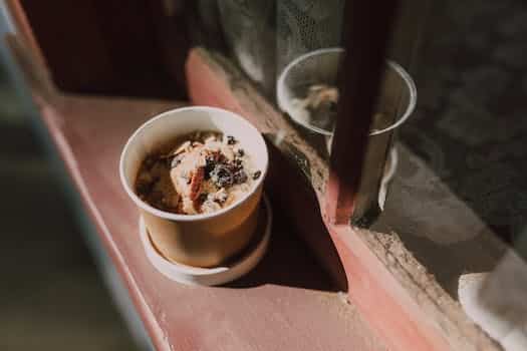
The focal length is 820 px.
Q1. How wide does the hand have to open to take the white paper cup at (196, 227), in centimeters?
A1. About 10.2 centimeters.

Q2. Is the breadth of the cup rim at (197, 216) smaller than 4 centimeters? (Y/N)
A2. N

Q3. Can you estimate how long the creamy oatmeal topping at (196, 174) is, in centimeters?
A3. Approximately 7.6 centimeters.

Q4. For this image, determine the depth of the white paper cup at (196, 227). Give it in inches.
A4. Looks like 19.7 inches.

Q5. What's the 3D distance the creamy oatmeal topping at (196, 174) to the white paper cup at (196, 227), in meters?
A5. Straight line: 0.039 meters.

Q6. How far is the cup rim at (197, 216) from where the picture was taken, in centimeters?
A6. The camera is 49.3 centimeters from the cup rim at (197, 216).

